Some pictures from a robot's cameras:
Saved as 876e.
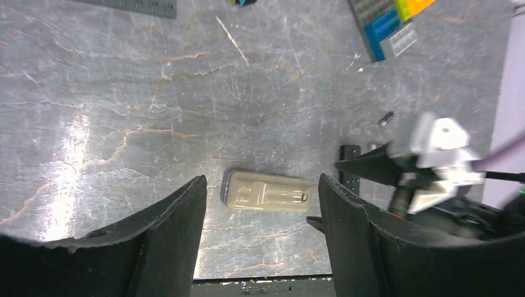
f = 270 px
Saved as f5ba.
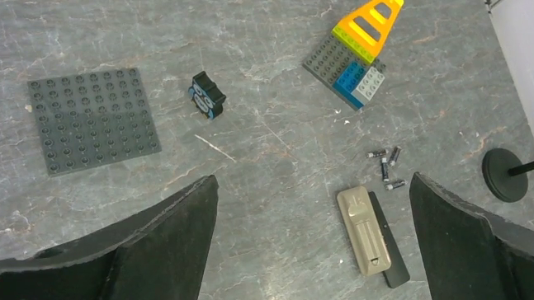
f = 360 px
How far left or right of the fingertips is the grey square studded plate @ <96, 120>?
left: 288 mm

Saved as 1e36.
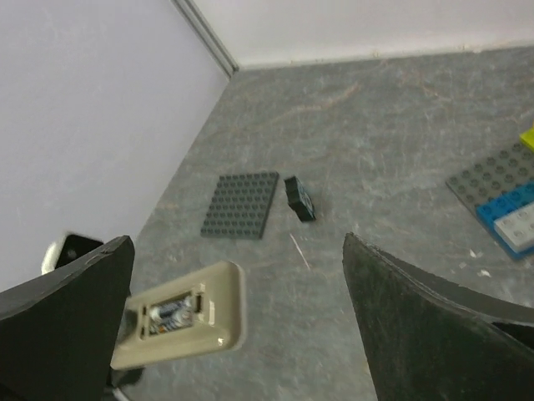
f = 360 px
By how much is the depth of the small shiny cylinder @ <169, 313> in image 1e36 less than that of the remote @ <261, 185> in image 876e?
131 mm

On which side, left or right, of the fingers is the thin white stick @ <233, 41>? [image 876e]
left

